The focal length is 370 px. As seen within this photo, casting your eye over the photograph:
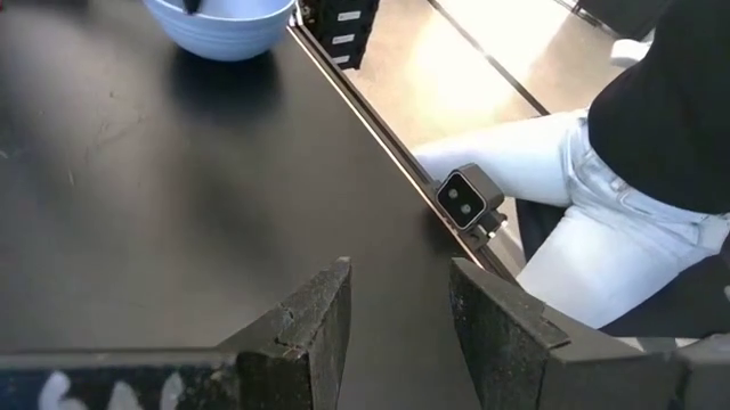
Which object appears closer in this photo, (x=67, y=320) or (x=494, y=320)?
(x=494, y=320)

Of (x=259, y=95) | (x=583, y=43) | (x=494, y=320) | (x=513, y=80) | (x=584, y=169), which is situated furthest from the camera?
(x=583, y=43)

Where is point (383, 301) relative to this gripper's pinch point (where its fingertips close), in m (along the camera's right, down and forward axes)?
(0.002, 0.054, 0.182)

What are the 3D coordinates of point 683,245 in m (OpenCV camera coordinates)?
(0.490, 0.057, 0.567)

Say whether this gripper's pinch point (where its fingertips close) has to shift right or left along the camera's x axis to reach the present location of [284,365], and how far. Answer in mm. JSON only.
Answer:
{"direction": "left", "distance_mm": 21}

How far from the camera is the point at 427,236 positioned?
338 millimetres

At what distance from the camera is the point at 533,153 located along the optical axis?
66.7 centimetres

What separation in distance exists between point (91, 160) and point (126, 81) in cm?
9.5

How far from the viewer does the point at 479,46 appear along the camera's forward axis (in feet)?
6.994

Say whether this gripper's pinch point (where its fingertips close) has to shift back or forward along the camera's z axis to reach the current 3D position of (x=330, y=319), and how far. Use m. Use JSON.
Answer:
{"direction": "back", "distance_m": 0.037}

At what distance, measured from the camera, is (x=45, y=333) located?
0.724 feet

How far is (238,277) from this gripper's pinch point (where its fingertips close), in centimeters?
19.5

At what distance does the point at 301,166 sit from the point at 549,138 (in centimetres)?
50.4

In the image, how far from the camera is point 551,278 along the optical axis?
24.66 inches

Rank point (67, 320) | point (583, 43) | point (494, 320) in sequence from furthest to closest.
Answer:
point (583, 43), point (67, 320), point (494, 320)

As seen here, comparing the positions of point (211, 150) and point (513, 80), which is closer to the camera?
point (211, 150)

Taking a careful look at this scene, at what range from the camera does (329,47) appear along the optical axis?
0.656 meters

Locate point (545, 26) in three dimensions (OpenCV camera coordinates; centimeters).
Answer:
(121.8, -125.2, 251.2)

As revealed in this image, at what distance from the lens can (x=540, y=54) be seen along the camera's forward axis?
2.270 meters

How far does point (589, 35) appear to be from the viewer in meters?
2.641

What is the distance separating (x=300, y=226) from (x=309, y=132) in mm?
108

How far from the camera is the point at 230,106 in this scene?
0.359m

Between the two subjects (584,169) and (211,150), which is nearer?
(211,150)

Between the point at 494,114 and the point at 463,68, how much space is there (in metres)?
0.349

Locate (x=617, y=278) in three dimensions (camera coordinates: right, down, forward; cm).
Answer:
(39.7, 11.1, 58.2)

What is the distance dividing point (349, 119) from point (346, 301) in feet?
1.068

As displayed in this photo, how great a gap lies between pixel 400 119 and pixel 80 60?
1.377m
